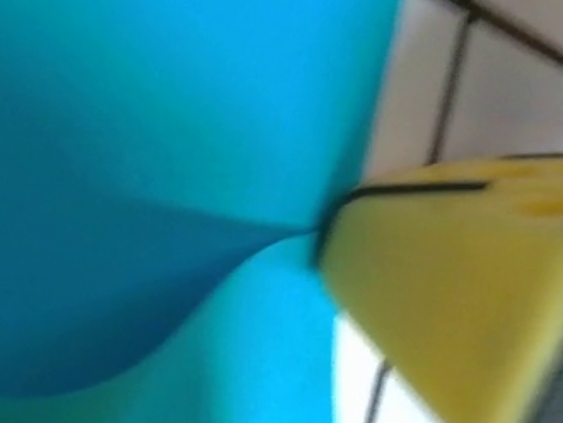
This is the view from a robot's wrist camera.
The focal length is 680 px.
the spot at (367,417) depth estimate (inches) ... 5.3
nearest to cam (the spot at (28,319)|the spot at (412,185)) ... spot at (28,319)
closer to camera (the spot at (87,130) vs the spot at (430,21)) ... spot at (87,130)
the spot at (202,253) distance from lens (inches) ... 3.5
camera-to-spot at (514,23) distance (inches) ... 5.5
direct distance the spot at (87,130)–the spot at (202,253) (inches) ... 1.0
